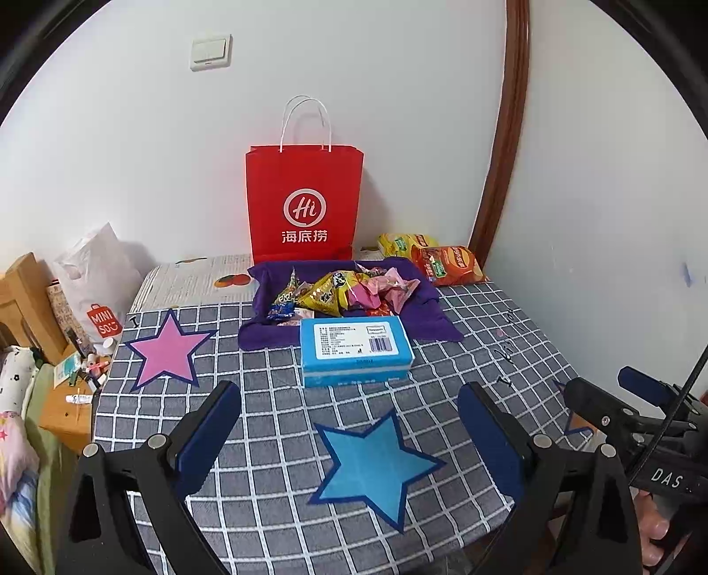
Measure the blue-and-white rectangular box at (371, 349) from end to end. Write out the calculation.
Physical size ~ 15.5 cm
Opposite edges: (301, 353), (411, 348)
Apparent size = sqrt((411 - 301)**2 + (353 - 348)**2) = 110 px
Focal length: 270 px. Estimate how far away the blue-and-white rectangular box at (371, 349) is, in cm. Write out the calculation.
Distance from the camera = focal length * physical size / apparent size = 270 * 15.5 / 110 = 38.0 cm
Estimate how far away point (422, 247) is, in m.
0.677
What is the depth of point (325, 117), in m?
0.503
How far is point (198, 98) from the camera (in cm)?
38.3
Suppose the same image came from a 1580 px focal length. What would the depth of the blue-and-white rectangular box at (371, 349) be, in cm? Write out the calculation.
Distance from the camera = focal length * physical size / apparent size = 1580 * 15.5 / 110 = 222.6 cm
